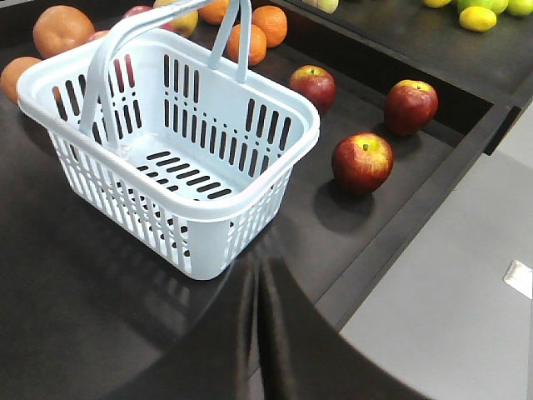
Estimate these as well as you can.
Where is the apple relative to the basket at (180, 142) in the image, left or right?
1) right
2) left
1
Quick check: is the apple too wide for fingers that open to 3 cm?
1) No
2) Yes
2
